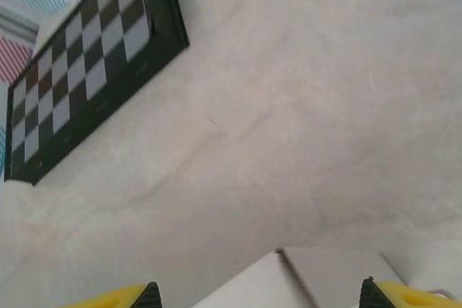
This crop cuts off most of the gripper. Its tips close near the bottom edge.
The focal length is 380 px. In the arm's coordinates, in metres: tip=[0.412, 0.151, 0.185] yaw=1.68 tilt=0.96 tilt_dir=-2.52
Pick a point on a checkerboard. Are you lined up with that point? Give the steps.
Checkerboard: at (108, 32)
Where the gripper would land if lowered straight down: (333, 300)
Offset right in the image: about -0.304 m
Offset up in the image: about 0.305 m
Image right, in the arm's axes = (cos(yaw), sin(yaw)) = (cos(1.68), sin(1.68)) = (-0.109, 0.994)
Image up, in the arm's axes = (-sin(yaw), cos(yaw)) = (-0.994, -0.109)
Move = offset right * image right + offset up * image up = -0.304 * (-0.109, 0.994) + 0.305 * (-0.994, -0.109) = (-0.270, -0.335) m
Goal = tip + move = (0.412, 0.151) + (-0.270, -0.335) = (0.142, -0.184) m
Distance to move = sqrt((-0.270)^2 + (-0.335)^2) = 0.430 m
Lined up (within 0.02 m)? 0.430 >= 0.02, so no
